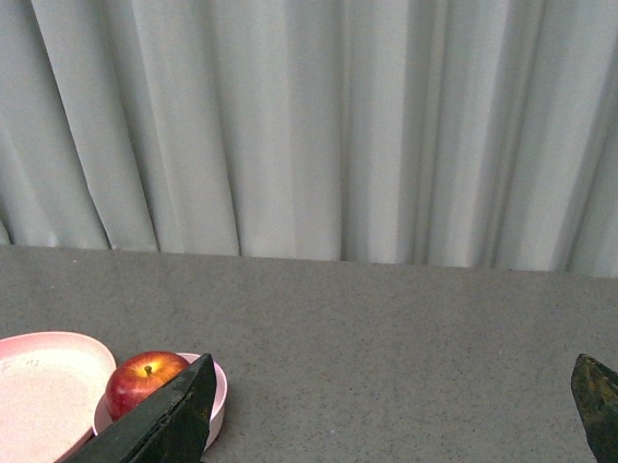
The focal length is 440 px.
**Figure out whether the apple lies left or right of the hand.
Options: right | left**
left

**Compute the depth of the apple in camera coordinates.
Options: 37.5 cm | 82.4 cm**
37.5 cm

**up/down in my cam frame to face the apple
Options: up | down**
down

